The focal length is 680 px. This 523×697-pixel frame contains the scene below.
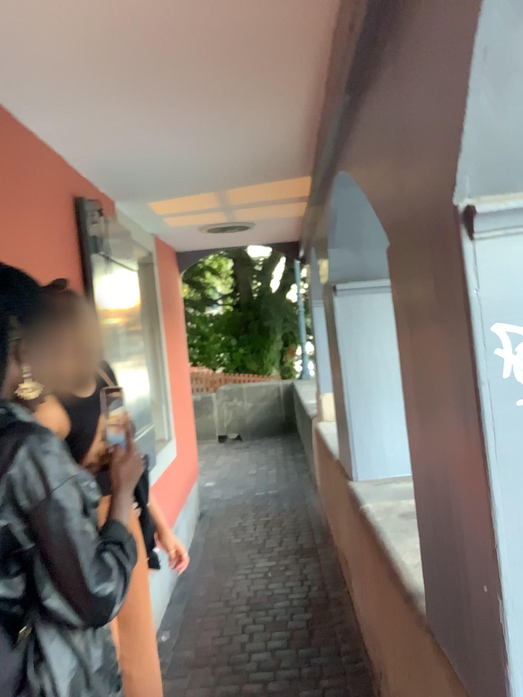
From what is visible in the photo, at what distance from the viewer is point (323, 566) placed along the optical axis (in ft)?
13.4

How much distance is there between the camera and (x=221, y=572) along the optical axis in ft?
13.7

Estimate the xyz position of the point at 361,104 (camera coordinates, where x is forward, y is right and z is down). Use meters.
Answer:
(1.53, 0.23, -0.55)

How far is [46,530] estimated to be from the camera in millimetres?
1100

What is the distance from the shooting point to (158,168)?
2.83 metres

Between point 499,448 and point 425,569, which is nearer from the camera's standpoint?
point 499,448

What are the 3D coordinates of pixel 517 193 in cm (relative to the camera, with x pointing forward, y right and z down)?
(106, 40, -24)

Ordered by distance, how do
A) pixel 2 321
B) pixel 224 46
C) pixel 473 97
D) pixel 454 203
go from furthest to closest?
pixel 224 46, pixel 2 321, pixel 454 203, pixel 473 97

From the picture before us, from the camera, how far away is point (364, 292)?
10.4 feet

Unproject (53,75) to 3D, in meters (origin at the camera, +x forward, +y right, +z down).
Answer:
(1.80, -0.54, -0.71)

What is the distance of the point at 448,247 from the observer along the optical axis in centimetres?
114

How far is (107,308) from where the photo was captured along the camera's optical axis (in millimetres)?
4175

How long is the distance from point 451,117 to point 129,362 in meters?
3.55

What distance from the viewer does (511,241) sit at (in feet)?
3.47

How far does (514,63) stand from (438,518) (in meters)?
0.91

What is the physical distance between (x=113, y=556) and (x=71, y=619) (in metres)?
0.12

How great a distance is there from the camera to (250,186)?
3405 millimetres

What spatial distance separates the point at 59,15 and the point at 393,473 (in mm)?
2267

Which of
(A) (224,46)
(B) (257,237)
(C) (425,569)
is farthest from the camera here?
(B) (257,237)

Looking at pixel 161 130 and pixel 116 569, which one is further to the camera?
pixel 161 130

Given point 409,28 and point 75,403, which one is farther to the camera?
point 75,403

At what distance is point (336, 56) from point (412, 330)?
2.67 ft

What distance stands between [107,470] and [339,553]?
7.76ft
